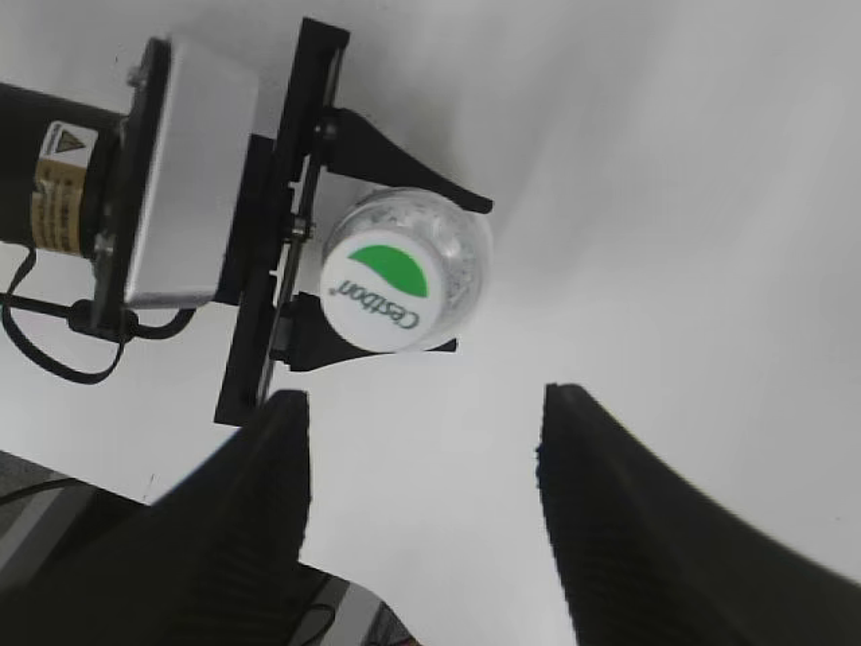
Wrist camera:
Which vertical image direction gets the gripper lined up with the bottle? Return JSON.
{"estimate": "up"}

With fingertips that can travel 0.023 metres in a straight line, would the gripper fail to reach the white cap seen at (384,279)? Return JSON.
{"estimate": true}

